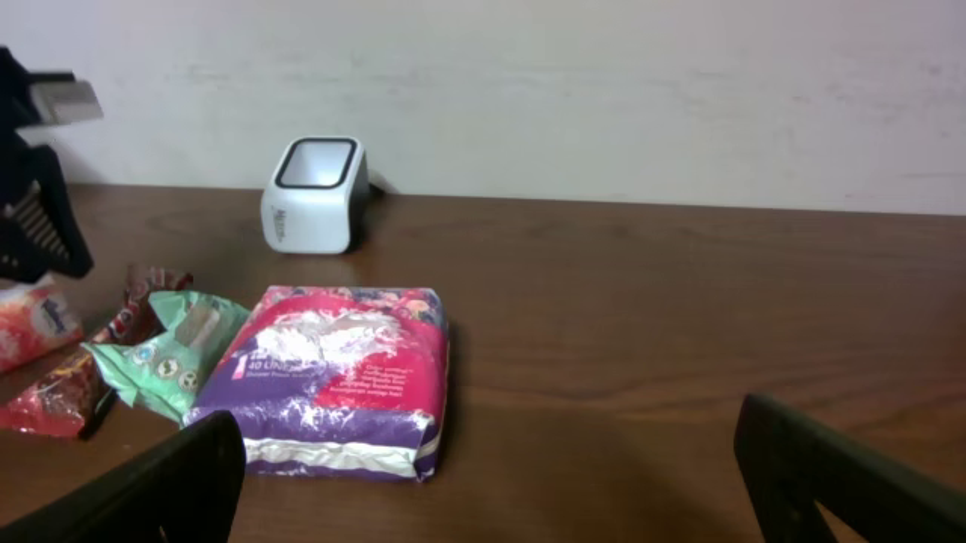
Q1. How far across, left or right, is the green wipes pack from the jaws? No need to be exact.
A1. Left by 194 millimeters

Q2. How far forward must the end effector still travel before its fingertips draw even with the green wipes pack? No need to be exact.
A2. 165 millimeters

